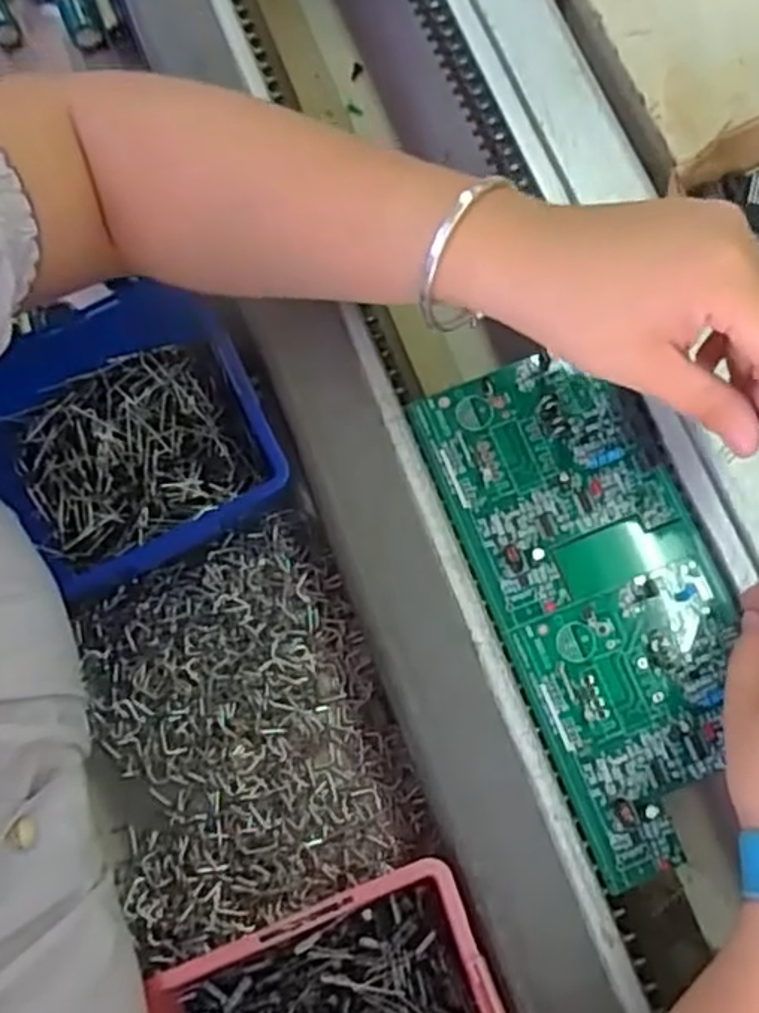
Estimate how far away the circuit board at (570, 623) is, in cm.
36.3
